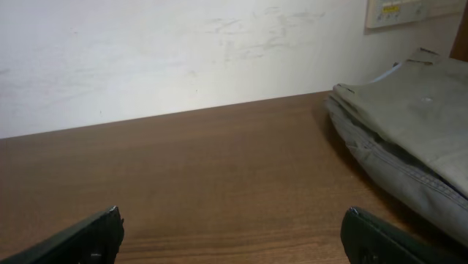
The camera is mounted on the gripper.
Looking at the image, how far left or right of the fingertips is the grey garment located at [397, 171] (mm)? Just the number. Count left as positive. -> -200
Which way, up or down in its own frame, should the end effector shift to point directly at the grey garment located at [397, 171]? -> down
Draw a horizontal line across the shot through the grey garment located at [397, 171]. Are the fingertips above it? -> No
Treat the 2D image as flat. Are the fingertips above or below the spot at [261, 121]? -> Below
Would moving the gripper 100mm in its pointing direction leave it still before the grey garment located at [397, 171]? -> Yes
